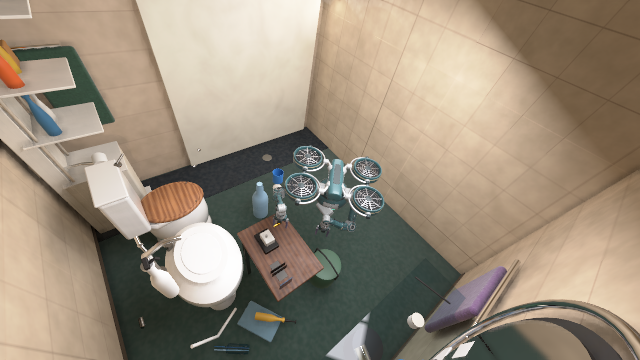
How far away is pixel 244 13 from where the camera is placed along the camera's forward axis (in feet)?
7.81

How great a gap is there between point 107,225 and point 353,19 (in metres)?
3.42

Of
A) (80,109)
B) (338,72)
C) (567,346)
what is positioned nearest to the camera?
(567,346)

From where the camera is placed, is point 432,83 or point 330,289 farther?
point 330,289

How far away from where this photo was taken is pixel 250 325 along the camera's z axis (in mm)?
2170

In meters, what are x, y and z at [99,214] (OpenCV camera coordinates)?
(-2.137, 0.334, 2.321)

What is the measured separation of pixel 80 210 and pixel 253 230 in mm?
1710

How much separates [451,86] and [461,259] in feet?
6.32

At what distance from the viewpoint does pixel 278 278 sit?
5.496 ft

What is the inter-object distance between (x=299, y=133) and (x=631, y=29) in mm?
3480

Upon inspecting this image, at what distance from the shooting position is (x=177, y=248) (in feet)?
5.21

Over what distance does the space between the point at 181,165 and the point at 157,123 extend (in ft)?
2.33

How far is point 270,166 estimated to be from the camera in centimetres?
350.6

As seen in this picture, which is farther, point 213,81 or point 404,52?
point 213,81

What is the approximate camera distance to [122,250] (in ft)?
7.98

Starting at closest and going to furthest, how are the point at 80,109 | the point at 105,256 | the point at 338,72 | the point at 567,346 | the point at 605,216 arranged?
the point at 567,346
the point at 605,216
the point at 80,109
the point at 105,256
the point at 338,72

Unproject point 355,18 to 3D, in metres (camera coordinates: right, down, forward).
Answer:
(0.395, -1.795, 2.662)

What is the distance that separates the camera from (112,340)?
5.996 feet

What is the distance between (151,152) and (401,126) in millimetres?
2943

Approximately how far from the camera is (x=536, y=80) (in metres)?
1.71

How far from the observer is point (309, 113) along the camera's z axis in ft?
13.29

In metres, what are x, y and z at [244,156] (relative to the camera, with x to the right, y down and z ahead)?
(-1.120, -0.349, 3.553)

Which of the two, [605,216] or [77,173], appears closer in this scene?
[605,216]
